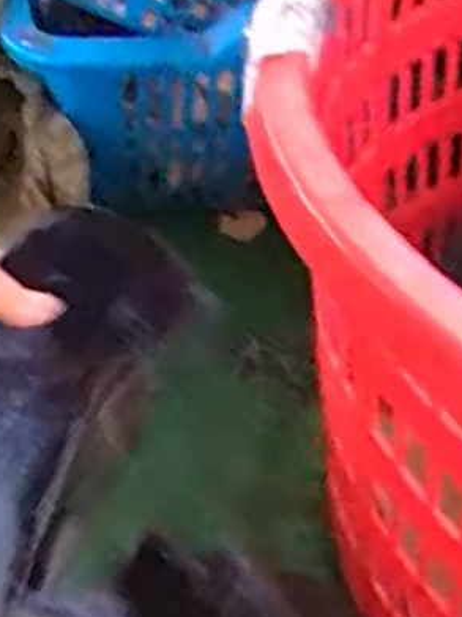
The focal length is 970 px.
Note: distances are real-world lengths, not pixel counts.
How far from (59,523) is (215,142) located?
0.395 m

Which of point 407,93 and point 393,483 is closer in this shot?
point 393,483

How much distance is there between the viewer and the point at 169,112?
683 millimetres

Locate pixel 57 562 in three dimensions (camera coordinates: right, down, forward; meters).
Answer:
(-0.066, 0.096, 0.367)

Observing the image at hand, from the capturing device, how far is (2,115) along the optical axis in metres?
0.745

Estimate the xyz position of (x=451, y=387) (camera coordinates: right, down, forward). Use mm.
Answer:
(58, 20, 264)

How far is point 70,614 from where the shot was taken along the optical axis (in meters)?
0.314

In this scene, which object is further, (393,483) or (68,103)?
(68,103)

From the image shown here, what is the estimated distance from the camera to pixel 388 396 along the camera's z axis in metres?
0.350

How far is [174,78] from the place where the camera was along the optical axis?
2.167 feet

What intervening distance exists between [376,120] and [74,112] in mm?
243

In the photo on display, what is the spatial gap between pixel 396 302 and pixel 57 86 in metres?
0.458

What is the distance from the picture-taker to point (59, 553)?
0.368m

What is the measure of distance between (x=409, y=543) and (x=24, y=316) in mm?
182

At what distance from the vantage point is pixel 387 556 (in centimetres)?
42.5

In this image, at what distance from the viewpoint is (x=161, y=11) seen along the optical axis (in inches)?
26.29

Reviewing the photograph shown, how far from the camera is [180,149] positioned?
2.323ft

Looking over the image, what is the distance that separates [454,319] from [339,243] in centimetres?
4.4

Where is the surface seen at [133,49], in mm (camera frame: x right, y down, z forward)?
(-67, -177, 649)

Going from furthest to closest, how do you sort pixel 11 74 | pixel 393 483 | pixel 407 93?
pixel 11 74
pixel 407 93
pixel 393 483

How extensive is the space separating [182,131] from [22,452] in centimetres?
37.0

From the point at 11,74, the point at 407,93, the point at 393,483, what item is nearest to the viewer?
the point at 393,483
